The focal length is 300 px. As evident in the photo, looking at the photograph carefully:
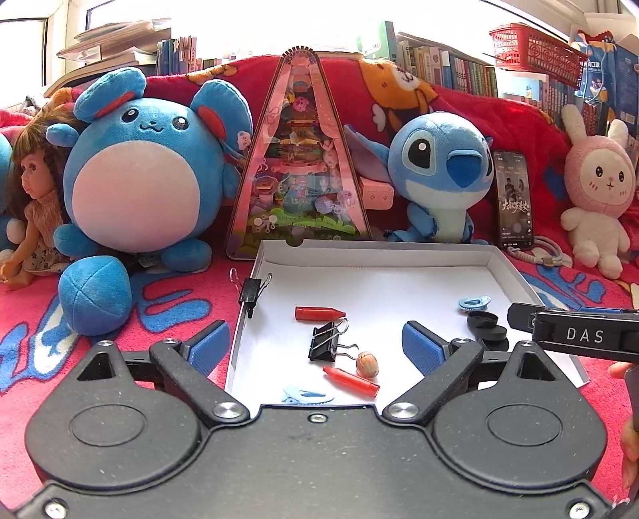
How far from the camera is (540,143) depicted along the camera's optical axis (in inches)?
15.44

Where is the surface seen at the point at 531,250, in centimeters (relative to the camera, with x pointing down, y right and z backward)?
(-0.3, 36.5, -41.4)

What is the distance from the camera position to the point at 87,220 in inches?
9.73

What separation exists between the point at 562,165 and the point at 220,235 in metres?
0.616

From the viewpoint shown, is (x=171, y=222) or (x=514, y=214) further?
(x=514, y=214)

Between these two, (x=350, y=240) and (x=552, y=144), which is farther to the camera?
(x=552, y=144)

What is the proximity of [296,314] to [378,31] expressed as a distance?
0.441m

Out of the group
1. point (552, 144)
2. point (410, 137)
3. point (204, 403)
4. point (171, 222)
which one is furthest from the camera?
point (552, 144)

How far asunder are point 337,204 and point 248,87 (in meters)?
0.197

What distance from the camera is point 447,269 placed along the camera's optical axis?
0.353 meters

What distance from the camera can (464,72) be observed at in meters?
0.412

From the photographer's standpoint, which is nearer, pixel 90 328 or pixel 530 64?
pixel 90 328

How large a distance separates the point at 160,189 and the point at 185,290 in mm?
111

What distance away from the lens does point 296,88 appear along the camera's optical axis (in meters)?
0.267

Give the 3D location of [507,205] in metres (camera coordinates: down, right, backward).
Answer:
(-0.075, 0.311, -0.413)

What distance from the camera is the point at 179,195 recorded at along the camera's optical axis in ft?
0.923

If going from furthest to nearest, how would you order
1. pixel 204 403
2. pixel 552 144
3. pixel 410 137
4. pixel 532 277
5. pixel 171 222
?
pixel 552 144 > pixel 532 277 > pixel 410 137 > pixel 171 222 > pixel 204 403

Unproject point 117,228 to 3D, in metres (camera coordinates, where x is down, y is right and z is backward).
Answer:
(-0.025, -0.211, -0.263)

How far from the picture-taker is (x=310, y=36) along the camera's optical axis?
1.694ft

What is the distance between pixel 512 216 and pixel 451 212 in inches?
6.53

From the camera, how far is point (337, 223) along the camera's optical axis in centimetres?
35.1

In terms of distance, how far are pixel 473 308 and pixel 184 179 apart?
33.2 centimetres

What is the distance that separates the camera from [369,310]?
11.46 inches
